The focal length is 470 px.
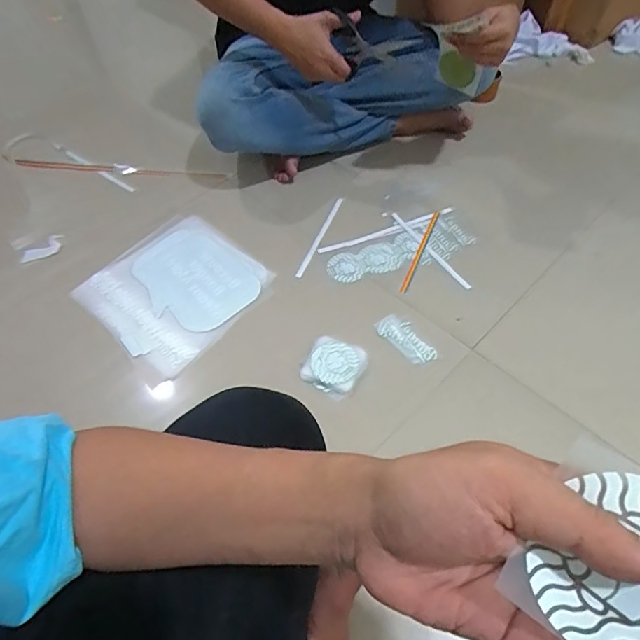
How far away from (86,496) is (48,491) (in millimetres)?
24

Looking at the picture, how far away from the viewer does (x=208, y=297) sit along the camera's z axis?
787 mm

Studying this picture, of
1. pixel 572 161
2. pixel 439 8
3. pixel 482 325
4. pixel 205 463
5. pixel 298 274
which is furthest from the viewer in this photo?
pixel 572 161

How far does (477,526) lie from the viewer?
0.18m

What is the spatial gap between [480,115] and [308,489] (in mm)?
1109

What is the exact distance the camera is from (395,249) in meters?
0.84

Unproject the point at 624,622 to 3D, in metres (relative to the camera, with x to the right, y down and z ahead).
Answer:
(0.112, 0.112, 0.174)

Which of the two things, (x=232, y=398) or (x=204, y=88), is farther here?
(x=204, y=88)

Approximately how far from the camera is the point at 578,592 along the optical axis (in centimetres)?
18.2

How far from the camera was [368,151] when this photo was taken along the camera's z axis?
1.02 metres

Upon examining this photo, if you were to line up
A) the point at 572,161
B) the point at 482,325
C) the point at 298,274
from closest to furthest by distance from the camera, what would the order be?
the point at 482,325 → the point at 298,274 → the point at 572,161

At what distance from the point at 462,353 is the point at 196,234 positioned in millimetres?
518

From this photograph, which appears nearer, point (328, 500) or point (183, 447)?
point (328, 500)

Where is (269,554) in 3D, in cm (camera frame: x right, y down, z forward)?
(-2.8, 13.3, 26.5)

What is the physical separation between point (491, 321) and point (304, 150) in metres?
0.49

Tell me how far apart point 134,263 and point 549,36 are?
1180 millimetres

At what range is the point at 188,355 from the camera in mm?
721

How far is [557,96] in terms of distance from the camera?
117.9 cm

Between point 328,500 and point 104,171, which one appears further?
point 104,171

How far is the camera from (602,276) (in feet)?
2.52

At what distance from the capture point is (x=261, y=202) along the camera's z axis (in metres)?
0.92

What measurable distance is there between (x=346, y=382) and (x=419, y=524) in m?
0.49

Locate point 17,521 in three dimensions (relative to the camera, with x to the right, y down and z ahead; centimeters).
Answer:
(-16.9, 11.2, 26.2)
